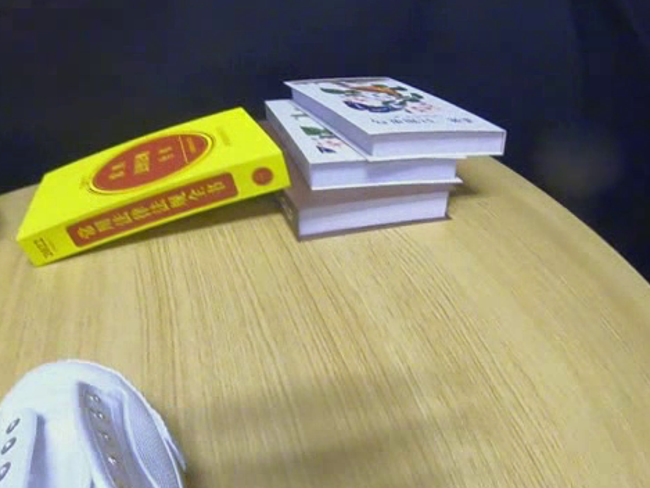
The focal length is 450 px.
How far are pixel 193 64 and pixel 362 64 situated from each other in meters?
0.239

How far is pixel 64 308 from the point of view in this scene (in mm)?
313

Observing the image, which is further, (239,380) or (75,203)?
(75,203)

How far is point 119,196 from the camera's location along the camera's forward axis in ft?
1.217

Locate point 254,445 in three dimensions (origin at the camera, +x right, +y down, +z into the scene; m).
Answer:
(-0.034, 0.125, 0.224)

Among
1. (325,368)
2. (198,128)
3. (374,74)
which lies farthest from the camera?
(374,74)

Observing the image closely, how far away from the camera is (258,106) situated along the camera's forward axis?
640 millimetres

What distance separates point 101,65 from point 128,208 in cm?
34.1

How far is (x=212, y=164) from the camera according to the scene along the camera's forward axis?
0.393m

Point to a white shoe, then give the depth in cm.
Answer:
(69, 481), 10.4 cm

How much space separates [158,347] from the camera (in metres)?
0.281

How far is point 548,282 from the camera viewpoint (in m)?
0.355

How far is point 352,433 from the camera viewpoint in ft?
0.769

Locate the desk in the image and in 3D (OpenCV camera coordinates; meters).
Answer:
[437, 413], at (0.072, 0.107, 0.248)

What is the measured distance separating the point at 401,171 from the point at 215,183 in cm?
16.0

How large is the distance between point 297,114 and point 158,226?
224 mm

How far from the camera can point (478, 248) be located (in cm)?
38.7

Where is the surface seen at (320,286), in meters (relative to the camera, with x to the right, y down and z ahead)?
(-0.003, 0.035, 0.339)

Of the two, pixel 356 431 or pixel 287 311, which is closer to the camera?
pixel 356 431
